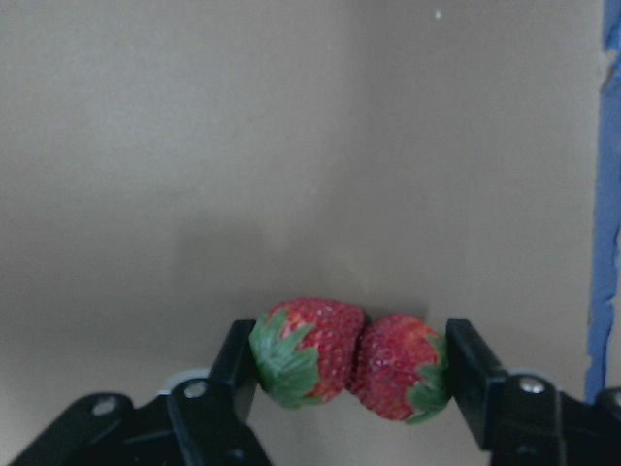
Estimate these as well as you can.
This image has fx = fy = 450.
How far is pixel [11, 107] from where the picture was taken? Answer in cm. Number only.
11.3
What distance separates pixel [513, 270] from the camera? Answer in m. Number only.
0.150
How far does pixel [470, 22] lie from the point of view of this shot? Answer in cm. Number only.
11.8
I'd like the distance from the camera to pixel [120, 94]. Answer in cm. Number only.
11.5
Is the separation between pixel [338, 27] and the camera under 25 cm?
Yes.
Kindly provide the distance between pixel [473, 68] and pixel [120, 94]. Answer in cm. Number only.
9.3
